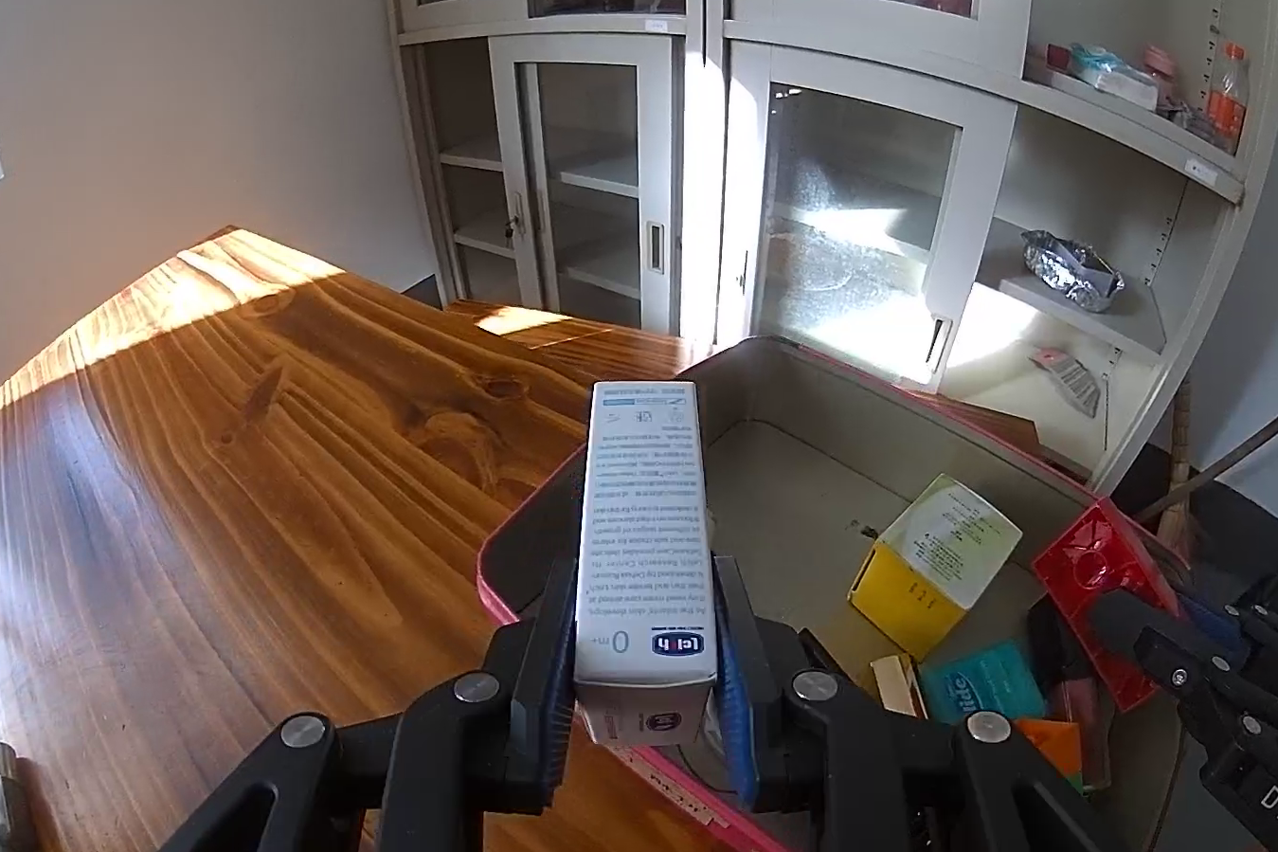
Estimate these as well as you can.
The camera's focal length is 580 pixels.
1. 3.8 centimetres wide hole, the white box at (644, 607) pass or not
Yes
2. How far from the camera would you say the white box at (644, 607) is?
Approx. 9.8 centimetres
3. How far is the yellow box at (949, 543) from where the picture was taken?
Approx. 19.2 centimetres
